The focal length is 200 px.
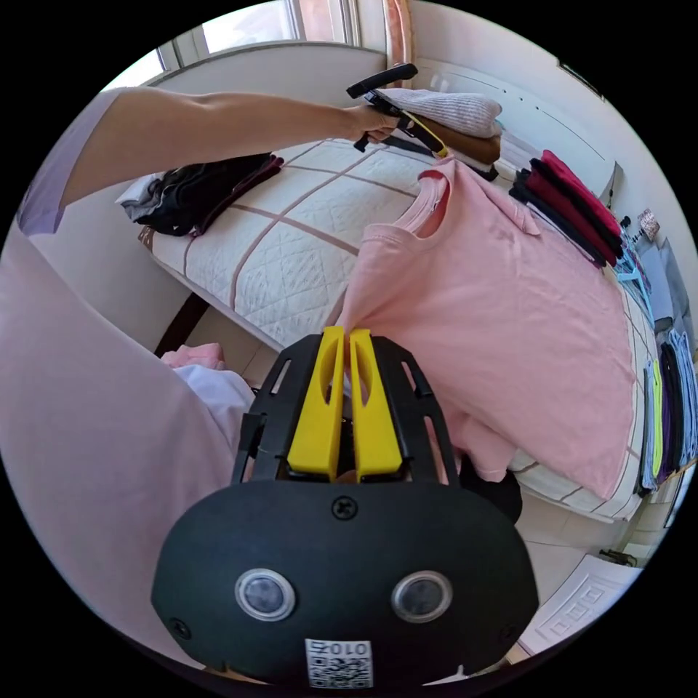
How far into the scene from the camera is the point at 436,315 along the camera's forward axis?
0.244m

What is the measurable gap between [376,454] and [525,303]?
342 mm

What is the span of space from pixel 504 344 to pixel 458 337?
72 mm

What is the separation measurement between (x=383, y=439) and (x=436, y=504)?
0.029 m

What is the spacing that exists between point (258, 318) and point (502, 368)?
1.260ft

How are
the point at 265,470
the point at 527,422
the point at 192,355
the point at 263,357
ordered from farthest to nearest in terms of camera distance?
1. the point at 263,357
2. the point at 192,355
3. the point at 527,422
4. the point at 265,470

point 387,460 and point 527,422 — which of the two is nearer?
point 387,460

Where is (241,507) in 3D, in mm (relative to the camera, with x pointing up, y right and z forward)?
(-42, -29, 42)

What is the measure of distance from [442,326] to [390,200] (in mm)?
278

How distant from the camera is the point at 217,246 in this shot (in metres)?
0.329

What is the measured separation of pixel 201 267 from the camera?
343 millimetres

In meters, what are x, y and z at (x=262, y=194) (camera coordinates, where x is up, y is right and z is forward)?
(0.369, -0.198, 0.354)

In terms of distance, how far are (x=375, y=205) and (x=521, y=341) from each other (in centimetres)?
33.9

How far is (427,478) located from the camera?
0.185ft

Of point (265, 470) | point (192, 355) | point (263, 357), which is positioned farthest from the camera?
point (263, 357)

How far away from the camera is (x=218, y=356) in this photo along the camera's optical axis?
0.446 meters

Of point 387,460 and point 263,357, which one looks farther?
point 263,357

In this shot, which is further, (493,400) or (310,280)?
(310,280)

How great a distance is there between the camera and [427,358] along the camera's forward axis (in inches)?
9.20

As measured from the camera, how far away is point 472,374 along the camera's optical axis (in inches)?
8.77

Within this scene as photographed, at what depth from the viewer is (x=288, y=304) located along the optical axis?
0.294m

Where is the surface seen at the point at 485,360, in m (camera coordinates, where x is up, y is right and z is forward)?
(-0.005, 0.172, 0.224)

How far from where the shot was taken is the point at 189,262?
355 millimetres
